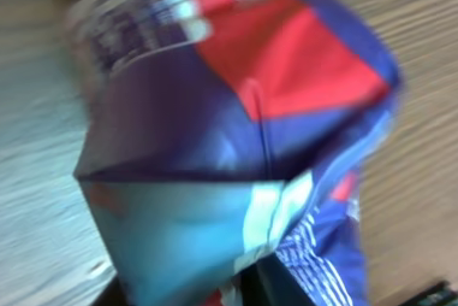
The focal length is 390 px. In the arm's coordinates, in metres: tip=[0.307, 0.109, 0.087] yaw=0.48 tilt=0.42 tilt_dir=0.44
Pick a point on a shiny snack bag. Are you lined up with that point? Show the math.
Shiny snack bag: pixel (194, 142)
Spot straight below the gripper: (115, 109)
Offset right in the image ≈ -0.001 m
Offset up in the image ≈ 0.031 m (measured parallel to the ground, though from here the point appears below the landing spot)
Image right, in the arm's axes = (cos(yaw), sin(yaw)) = (cos(0.48), sin(0.48)) = (0.887, 0.462)
Image up, in the arm's axes = (-sin(yaw), cos(yaw)) = (-0.462, 0.887)
Move = offset right · image right + offset up · image up = -0.001 · (0.887, 0.462) + 0.031 · (-0.462, 0.887) = (-0.015, 0.027) m
Goal = tip + move = (0.307, 0.109) + (-0.015, 0.027) = (0.292, 0.136) m
Length of the move = √((-0.015)² + 0.027²) = 0.031 m
Lined up (within 0.02 m)? 0.031 ≥ 0.02, so no
